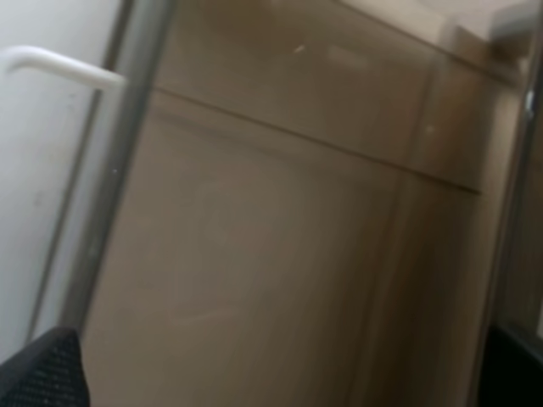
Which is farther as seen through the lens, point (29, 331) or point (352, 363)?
point (352, 363)

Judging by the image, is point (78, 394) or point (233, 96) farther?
point (233, 96)

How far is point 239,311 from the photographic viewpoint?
245 millimetres

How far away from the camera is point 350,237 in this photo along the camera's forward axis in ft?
0.882

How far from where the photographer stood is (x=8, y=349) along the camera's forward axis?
0.672 ft

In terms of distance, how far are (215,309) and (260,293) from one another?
0.077ft

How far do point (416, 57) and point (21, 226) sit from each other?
0.676ft

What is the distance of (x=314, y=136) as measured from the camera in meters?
0.254

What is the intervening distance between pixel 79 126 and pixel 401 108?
0.161 m

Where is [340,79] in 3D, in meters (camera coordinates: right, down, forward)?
(0.033, -0.062, 0.256)

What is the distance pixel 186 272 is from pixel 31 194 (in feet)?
0.232

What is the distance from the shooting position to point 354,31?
0.257m

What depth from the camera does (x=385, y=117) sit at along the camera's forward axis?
0.889ft

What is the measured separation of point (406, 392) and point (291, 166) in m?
0.149

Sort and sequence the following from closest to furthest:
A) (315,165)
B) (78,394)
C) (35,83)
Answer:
1. (78,394)
2. (35,83)
3. (315,165)

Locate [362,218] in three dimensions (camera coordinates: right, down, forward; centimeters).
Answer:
(4.7, 0.7, 27.1)

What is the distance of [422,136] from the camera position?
0.282 m

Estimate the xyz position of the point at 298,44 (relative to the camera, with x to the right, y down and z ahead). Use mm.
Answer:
(12, -75, 244)

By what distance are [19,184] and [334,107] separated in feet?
0.477

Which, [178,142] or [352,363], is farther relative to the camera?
[352,363]

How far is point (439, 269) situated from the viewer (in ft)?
0.975

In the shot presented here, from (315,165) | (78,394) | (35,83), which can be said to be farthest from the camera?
(315,165)

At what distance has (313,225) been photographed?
258 millimetres
